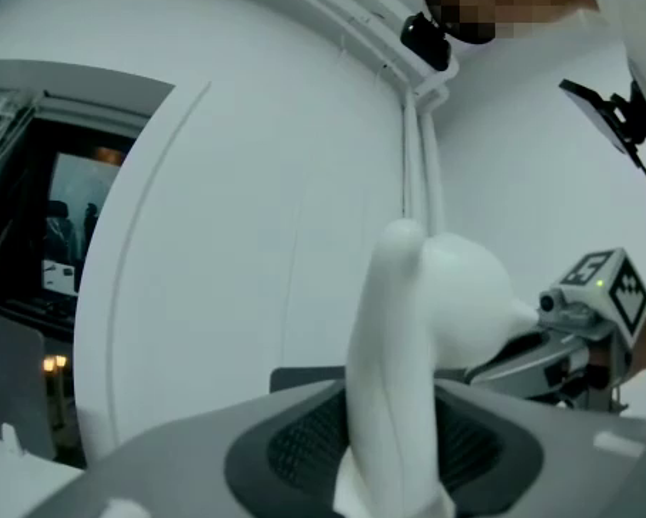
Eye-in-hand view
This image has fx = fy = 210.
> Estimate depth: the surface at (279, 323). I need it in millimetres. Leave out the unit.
625
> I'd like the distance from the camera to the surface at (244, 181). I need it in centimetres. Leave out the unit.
66
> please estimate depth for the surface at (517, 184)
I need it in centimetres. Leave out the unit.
78
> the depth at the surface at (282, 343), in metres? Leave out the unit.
0.61
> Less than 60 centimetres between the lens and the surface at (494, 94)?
No
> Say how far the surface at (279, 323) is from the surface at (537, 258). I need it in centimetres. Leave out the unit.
107
